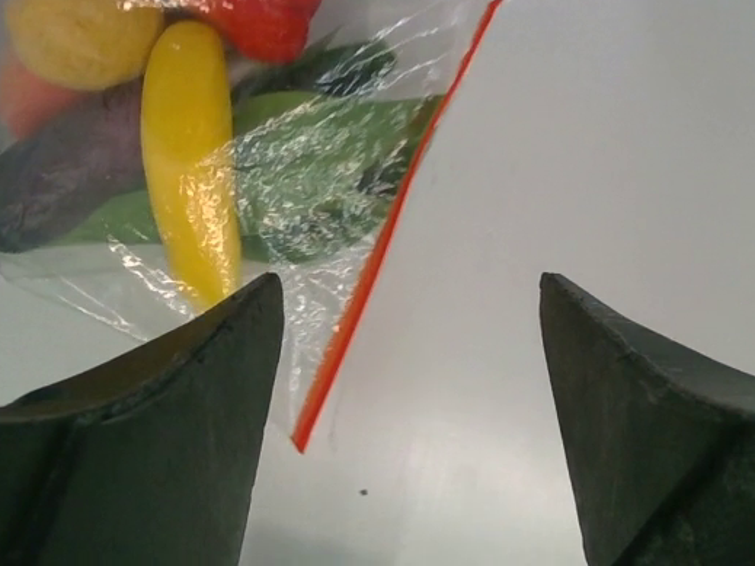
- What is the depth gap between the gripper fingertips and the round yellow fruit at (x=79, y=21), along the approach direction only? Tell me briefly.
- 13.8 centimeters.
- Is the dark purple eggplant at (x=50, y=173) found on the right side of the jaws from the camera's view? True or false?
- false
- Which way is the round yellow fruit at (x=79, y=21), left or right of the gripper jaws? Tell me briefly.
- The round yellow fruit at (x=79, y=21)? left.
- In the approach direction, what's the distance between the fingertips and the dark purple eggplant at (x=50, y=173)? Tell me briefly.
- That'd be 9.7 centimeters.
